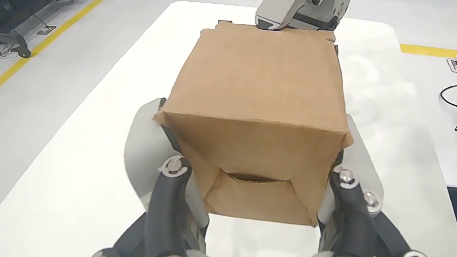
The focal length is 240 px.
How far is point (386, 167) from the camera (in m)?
0.33
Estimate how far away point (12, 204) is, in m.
0.29
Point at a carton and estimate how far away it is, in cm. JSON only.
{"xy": [260, 91], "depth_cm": 10.6}
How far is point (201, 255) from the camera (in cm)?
6.4
